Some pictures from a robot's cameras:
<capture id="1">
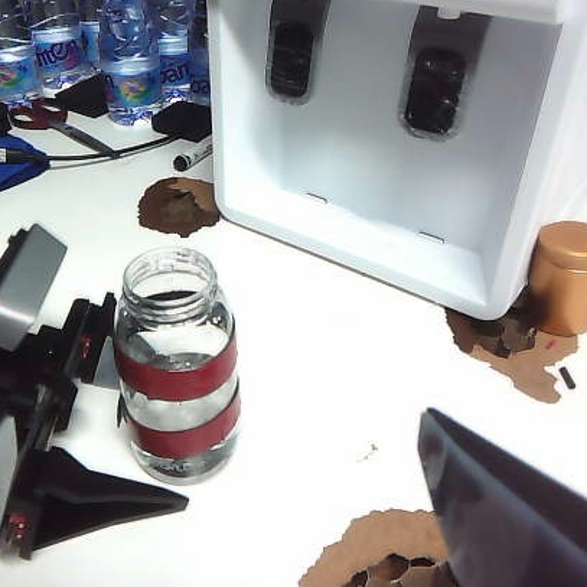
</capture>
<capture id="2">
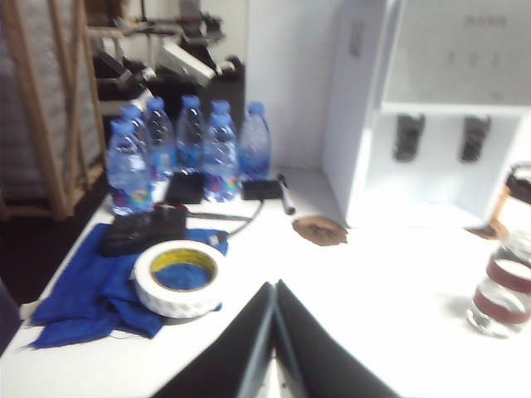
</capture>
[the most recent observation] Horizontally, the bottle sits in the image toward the left.
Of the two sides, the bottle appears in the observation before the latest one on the left.
